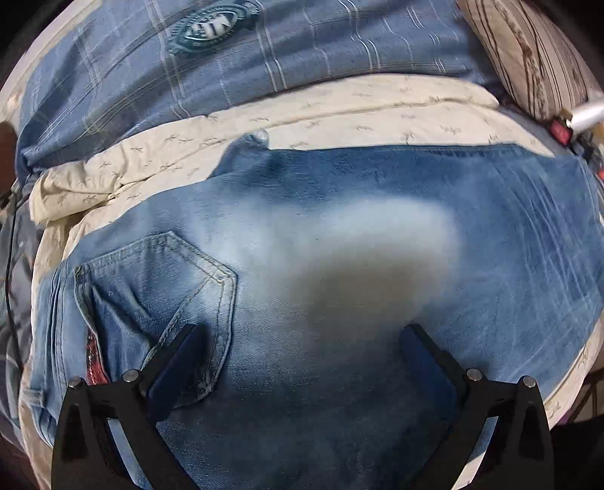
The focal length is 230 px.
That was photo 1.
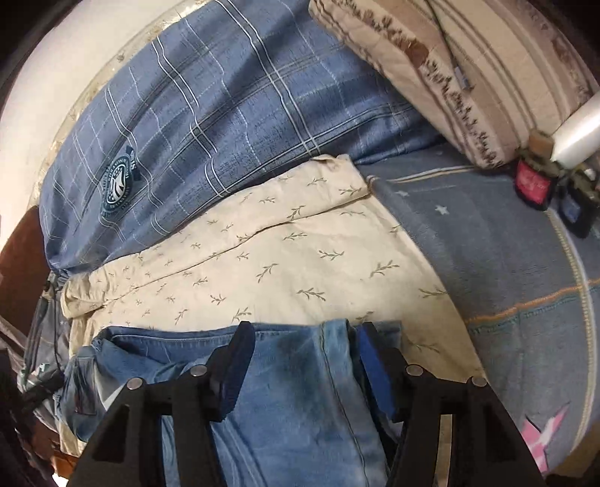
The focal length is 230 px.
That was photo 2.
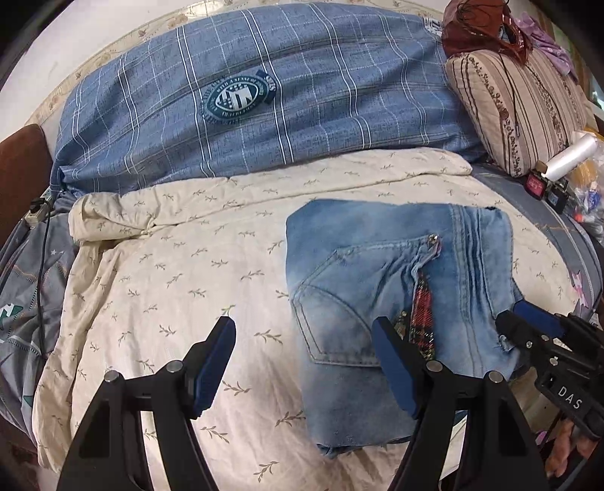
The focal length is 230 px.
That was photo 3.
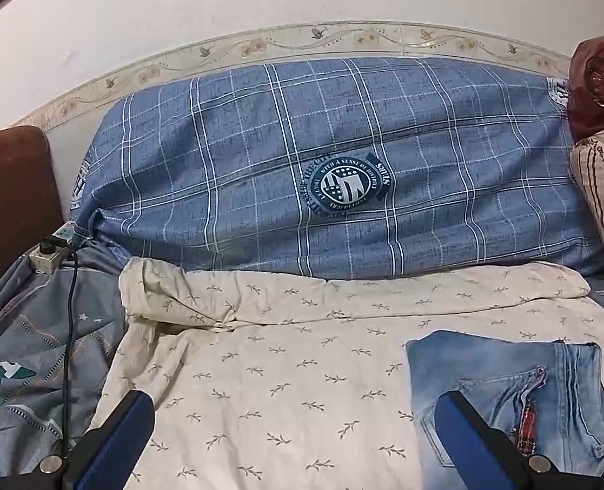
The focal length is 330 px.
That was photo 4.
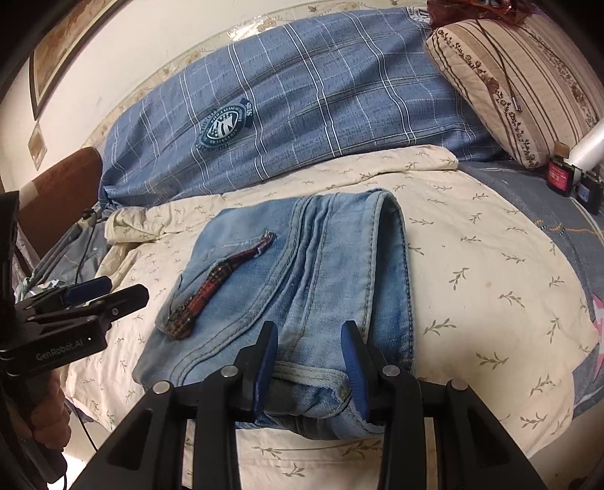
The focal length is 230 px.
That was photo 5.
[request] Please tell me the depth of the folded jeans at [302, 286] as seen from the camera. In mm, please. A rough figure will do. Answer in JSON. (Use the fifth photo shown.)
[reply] {"result_mm": 153}
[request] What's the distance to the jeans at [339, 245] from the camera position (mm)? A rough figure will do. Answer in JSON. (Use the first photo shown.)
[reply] {"result_mm": 128}
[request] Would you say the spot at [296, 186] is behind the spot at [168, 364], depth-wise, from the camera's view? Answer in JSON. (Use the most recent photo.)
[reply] {"result": true}
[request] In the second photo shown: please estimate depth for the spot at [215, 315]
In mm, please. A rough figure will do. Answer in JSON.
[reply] {"result_mm": 239}
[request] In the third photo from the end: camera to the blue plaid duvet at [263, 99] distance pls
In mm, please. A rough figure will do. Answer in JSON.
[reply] {"result_mm": 371}
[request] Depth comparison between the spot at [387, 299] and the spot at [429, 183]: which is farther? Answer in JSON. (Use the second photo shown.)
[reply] {"result": "spot at [429, 183]"}
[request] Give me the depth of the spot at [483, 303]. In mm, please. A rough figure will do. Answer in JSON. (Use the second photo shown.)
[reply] {"result_mm": 142}
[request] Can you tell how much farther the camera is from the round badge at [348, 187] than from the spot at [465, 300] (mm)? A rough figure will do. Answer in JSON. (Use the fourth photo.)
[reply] {"result_mm": 93}
